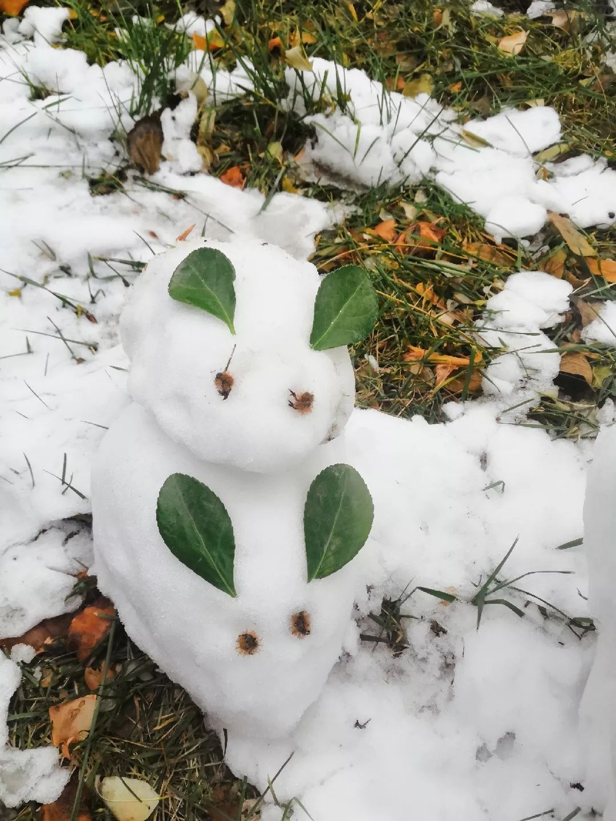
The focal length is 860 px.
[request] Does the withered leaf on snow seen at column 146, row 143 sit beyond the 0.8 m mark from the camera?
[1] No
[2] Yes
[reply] 1
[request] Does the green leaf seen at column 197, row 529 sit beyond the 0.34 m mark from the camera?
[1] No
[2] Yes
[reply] 1
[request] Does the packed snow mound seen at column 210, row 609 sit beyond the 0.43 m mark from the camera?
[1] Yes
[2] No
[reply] 2
